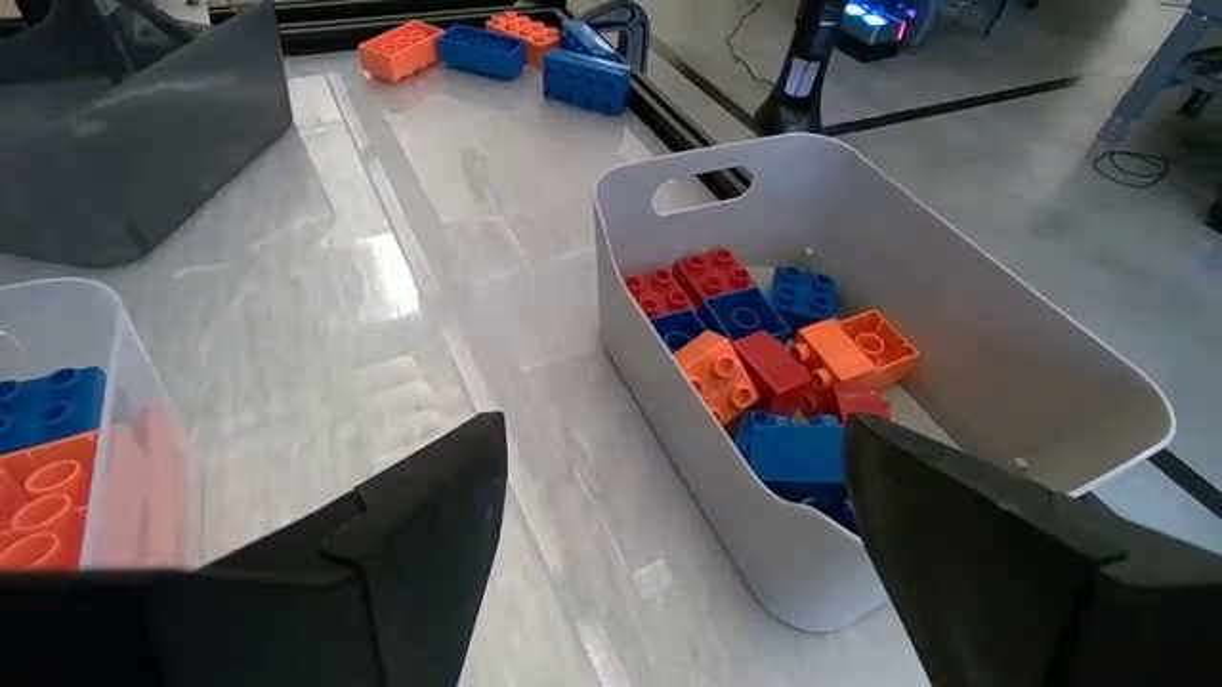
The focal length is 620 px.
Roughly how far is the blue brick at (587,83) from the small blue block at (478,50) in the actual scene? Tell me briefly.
Close to 3.8 inches.
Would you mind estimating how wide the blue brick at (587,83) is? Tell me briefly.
Something like 1.4 inches.
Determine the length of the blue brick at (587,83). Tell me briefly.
About 2.6 inches, I think.
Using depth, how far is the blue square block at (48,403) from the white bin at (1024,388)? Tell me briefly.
I'd say 14.0 inches.
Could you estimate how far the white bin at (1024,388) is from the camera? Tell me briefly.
I'd estimate 9.7 inches.
